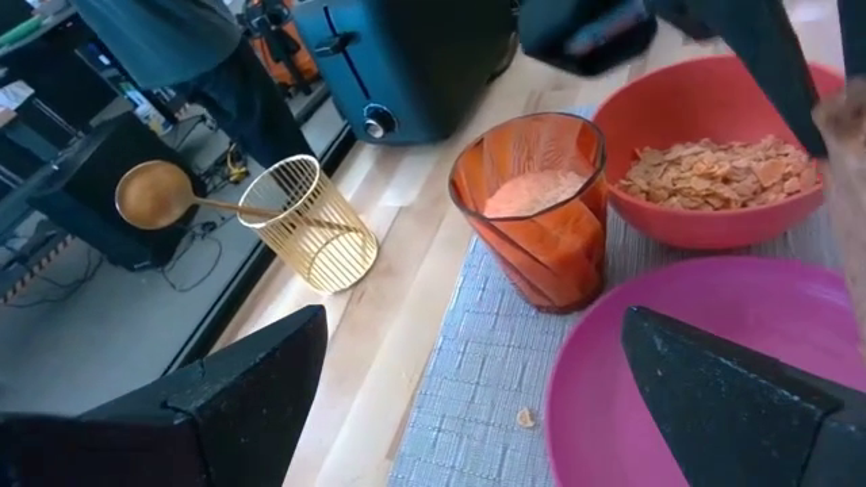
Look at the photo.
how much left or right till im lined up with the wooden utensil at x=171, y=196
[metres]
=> left 0.202m
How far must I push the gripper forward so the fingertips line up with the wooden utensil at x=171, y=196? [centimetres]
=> 21.0cm
